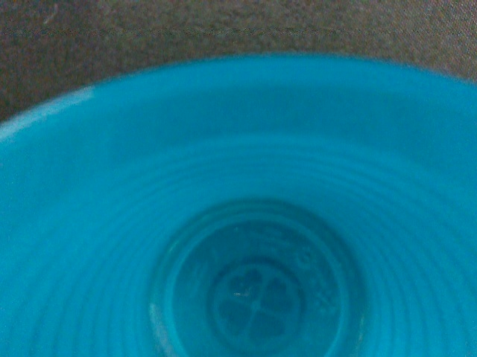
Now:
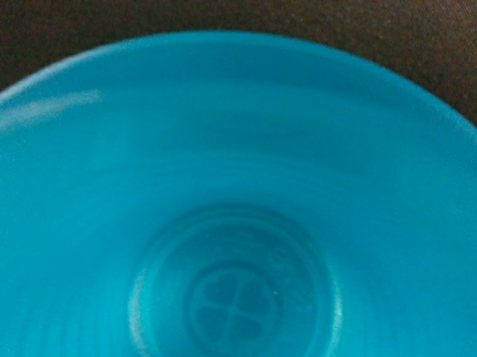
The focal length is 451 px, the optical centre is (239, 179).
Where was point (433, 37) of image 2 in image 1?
out of view
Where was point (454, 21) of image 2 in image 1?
out of view
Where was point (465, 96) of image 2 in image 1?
out of view
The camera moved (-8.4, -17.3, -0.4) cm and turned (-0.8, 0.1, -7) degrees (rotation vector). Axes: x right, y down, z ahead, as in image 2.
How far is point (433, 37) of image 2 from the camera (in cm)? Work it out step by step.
In image 1: out of view, so can't triangulate
Depth ≈ 11.5 cm
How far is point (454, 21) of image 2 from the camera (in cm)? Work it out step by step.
In image 1: out of view, so can't triangulate
Depth ≈ 11.5 cm
